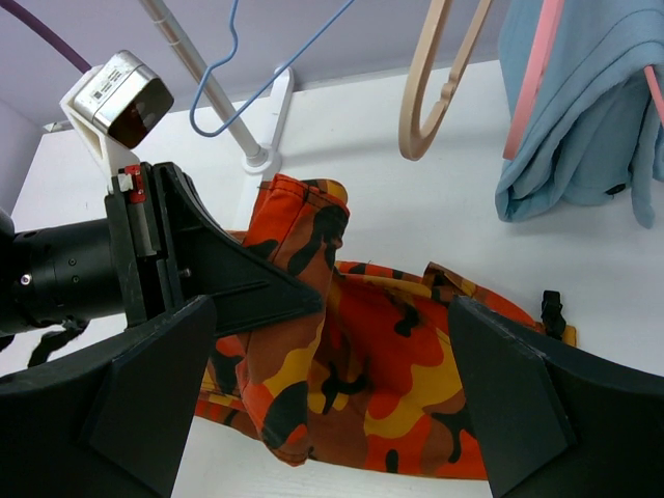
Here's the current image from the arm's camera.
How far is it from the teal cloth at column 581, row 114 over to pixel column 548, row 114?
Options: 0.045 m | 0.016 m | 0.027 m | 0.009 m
0.027 m
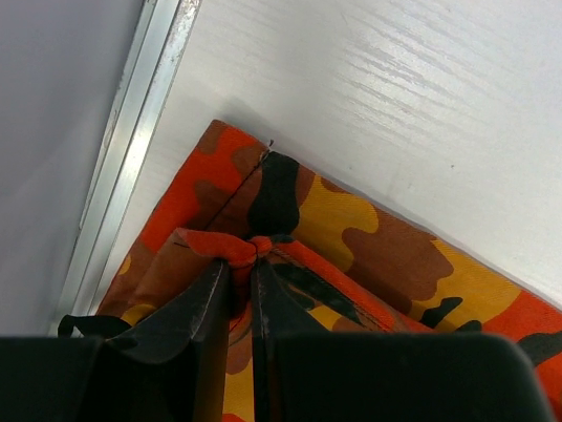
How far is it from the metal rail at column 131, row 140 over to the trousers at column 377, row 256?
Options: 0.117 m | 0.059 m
0.117 m
